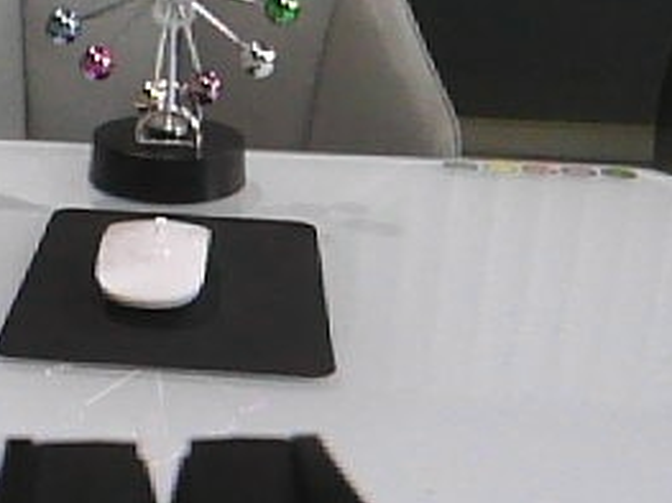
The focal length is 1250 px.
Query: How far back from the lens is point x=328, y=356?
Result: Approx. 24.3 inches.
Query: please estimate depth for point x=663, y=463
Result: Approx. 22.1 inches.
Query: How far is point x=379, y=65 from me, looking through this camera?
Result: Approx. 39.4 inches.
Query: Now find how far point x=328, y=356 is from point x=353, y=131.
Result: Approx. 16.5 inches.
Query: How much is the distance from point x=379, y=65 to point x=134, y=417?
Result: Approx. 20.4 inches.
